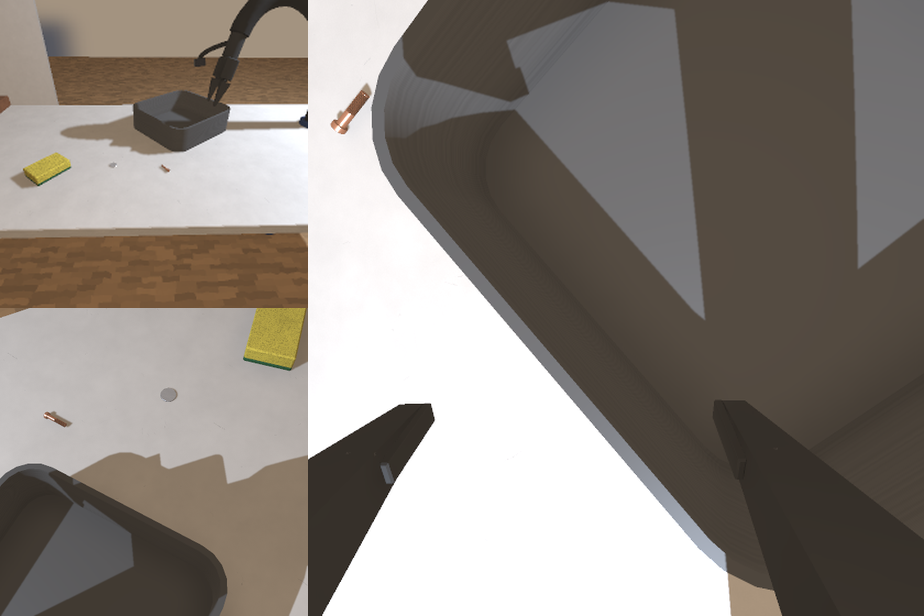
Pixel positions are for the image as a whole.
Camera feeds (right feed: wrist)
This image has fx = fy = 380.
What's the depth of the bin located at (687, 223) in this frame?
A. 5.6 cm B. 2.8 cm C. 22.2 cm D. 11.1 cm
C.
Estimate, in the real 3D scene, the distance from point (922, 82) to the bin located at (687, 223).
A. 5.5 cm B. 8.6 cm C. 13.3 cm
C.
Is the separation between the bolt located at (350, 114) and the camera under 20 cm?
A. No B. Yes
A.
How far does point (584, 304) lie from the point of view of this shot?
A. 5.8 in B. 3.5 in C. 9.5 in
C.
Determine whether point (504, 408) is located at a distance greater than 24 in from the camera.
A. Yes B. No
B.
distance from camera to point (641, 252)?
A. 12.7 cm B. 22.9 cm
B.
